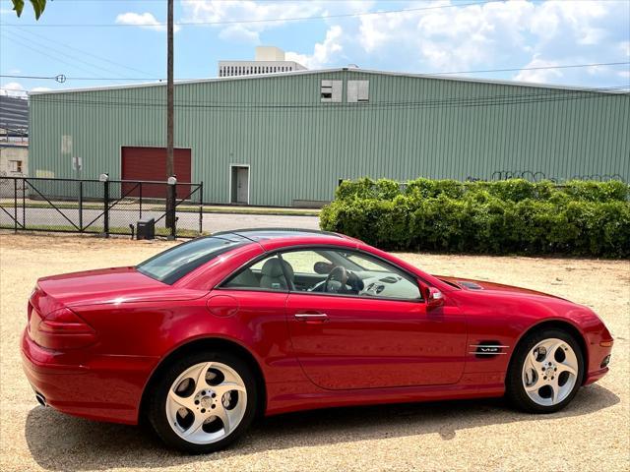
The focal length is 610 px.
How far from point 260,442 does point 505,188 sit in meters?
14.0

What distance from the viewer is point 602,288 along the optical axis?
10969 mm

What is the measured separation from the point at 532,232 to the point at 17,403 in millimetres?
13435

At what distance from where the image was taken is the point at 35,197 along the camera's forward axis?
39.2 m

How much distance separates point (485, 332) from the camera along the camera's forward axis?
4.55 m

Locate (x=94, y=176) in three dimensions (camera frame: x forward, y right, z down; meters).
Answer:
(41.41, -14.89, -4.01)

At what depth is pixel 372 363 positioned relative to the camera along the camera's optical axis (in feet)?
14.0

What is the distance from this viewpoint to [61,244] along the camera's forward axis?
643 inches

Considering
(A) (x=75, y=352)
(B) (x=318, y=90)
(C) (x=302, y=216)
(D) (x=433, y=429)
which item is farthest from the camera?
(B) (x=318, y=90)

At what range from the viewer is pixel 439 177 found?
37.6 m

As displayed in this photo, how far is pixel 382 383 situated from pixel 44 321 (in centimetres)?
226

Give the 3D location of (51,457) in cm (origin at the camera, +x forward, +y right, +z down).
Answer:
(378, -162, 136)

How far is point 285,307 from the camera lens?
405cm

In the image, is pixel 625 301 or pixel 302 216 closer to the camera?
pixel 625 301

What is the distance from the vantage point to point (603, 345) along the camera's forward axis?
5.02 meters

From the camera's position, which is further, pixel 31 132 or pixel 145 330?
pixel 31 132

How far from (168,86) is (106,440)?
69.3 ft

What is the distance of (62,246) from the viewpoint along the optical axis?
52.3 ft

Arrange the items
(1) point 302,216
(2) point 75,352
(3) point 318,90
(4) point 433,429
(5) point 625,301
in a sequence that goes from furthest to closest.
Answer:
(3) point 318,90 > (1) point 302,216 > (5) point 625,301 > (4) point 433,429 > (2) point 75,352

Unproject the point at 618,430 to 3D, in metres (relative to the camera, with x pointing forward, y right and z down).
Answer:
(4.53, 2.24, 1.43)

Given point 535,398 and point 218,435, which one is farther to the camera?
point 535,398

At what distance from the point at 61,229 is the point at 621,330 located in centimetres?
1604

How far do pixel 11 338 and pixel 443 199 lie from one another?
1172 cm
